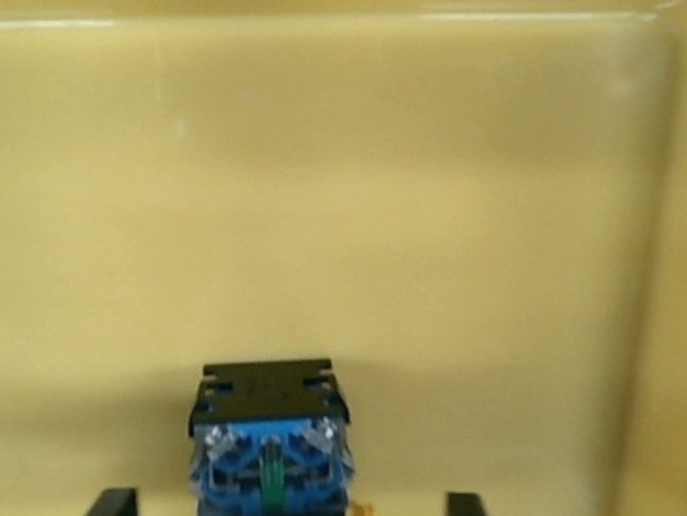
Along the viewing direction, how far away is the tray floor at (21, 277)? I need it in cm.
Maybe 17.1 cm.
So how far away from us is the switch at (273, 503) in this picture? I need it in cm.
The switch at (273, 503) sits about 16.5 cm away.
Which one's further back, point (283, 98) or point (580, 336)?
point (580, 336)
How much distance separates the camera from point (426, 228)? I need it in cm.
Its depth is about 17.8 cm.
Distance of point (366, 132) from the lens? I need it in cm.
Approximately 16.9 cm.
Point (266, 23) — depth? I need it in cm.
15.8 cm or so.
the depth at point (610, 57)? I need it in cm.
The depth is 16.8 cm.
